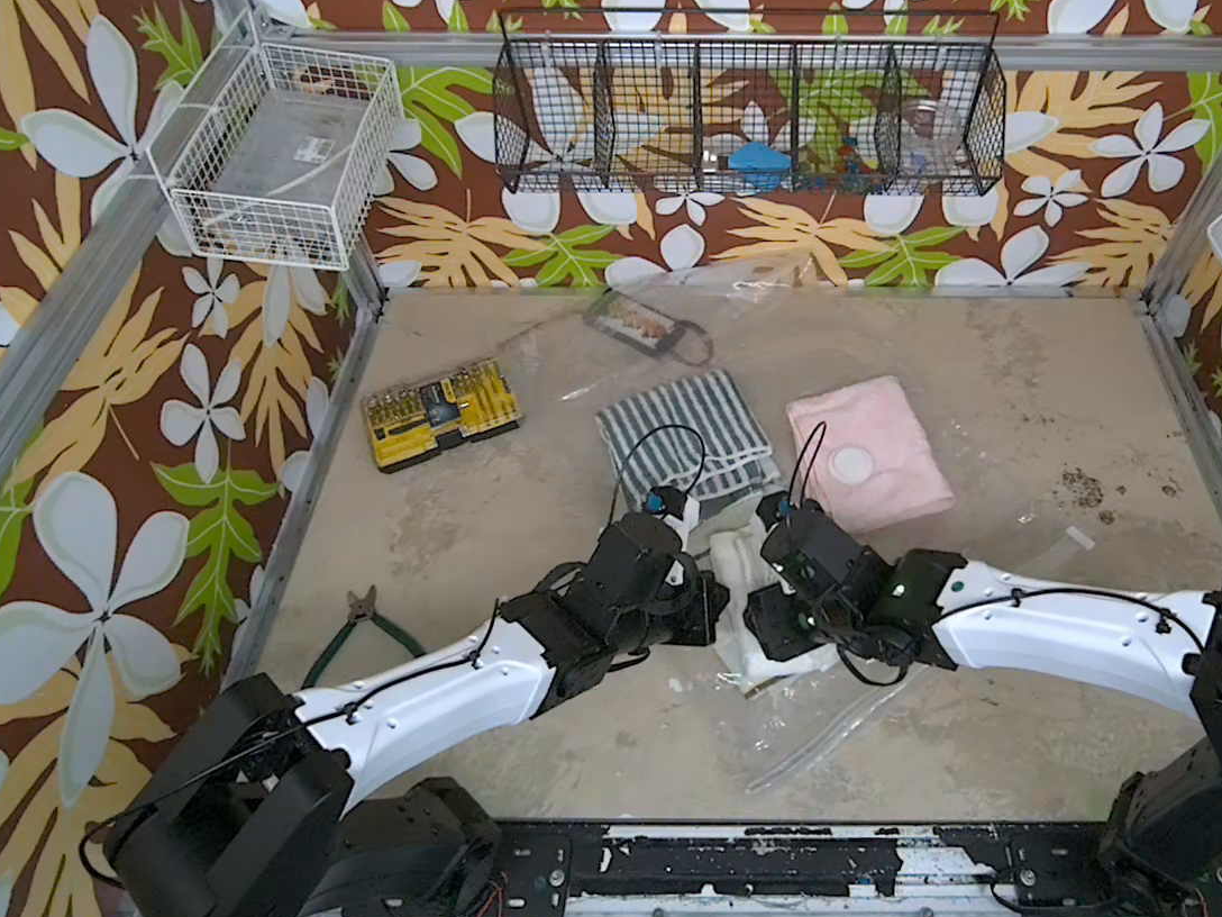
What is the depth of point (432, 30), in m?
0.95
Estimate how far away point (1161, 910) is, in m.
0.67
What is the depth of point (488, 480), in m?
1.03
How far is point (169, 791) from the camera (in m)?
0.44
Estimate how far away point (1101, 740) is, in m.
0.84
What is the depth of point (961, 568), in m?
0.61
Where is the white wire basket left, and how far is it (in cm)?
(280, 153), 87.6 cm
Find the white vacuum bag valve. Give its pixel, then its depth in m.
(850, 463), 1.002 m
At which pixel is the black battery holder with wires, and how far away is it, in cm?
(630, 320), 117.4 cm
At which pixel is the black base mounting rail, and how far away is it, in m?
(668, 874), 0.765 m
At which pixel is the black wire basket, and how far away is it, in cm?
(662, 101), 100.0 cm
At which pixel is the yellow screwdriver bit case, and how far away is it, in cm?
(407, 424), 105.1 cm
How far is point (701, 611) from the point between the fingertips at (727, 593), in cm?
10.9
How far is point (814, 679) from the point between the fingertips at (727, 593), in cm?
13.5
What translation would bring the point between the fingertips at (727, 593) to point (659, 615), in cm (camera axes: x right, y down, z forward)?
-6.0, -1.7, -13.4
